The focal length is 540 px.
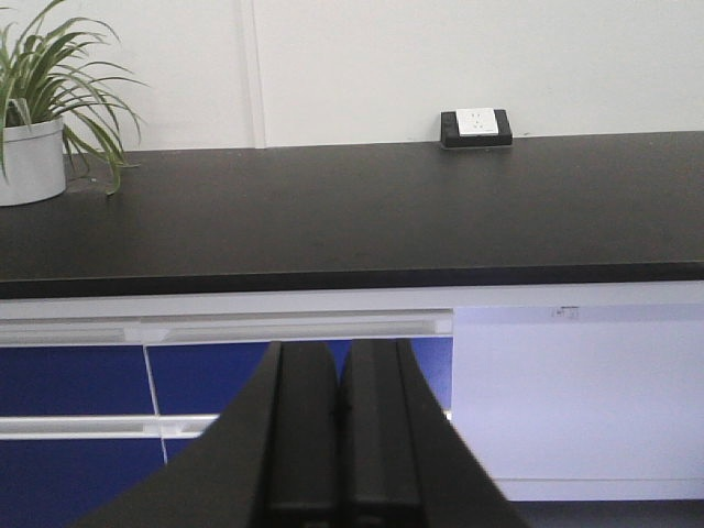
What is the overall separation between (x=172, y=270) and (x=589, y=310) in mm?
750

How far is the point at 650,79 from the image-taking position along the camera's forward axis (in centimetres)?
120.8

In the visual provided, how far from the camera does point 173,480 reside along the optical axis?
72mm

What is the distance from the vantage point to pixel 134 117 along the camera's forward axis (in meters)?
1.250

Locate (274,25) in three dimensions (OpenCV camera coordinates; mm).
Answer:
(-139, -463, 1183)

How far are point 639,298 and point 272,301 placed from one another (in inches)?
16.52

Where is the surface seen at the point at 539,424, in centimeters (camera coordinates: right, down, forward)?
(41.2, 37.8, 112.8)

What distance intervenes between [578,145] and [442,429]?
1.190 metres

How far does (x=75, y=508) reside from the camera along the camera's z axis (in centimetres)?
77.6

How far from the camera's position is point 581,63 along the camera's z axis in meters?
1.196

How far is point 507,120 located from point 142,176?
773 mm

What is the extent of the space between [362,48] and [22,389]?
905 millimetres

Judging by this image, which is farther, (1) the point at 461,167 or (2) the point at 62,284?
(1) the point at 461,167

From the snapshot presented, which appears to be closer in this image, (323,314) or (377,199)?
(323,314)

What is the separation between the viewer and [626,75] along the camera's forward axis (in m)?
1.204

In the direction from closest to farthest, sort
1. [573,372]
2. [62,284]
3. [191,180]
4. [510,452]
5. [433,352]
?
[62,284], [433,352], [191,180], [573,372], [510,452]

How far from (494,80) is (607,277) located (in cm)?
72.6

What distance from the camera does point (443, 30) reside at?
3.853 feet

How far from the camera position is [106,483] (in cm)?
75.9

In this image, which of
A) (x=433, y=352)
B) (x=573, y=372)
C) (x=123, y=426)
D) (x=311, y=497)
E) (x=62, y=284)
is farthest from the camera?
(x=573, y=372)

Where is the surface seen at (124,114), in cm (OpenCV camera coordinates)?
(-48.8, -28.5, 125.3)

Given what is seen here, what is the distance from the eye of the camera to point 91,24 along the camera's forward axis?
1186 mm

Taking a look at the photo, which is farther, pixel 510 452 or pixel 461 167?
pixel 510 452
